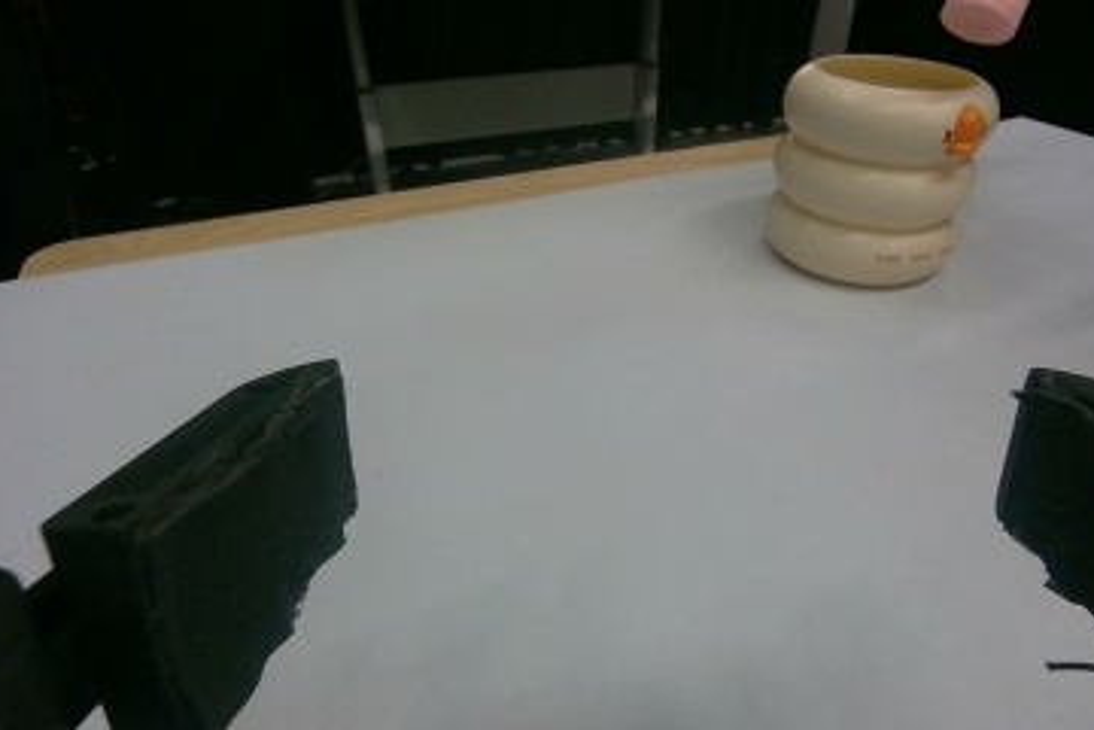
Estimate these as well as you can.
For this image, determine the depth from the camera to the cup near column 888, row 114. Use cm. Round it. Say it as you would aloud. Thirty centimetres
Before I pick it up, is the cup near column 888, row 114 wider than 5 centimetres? Yes
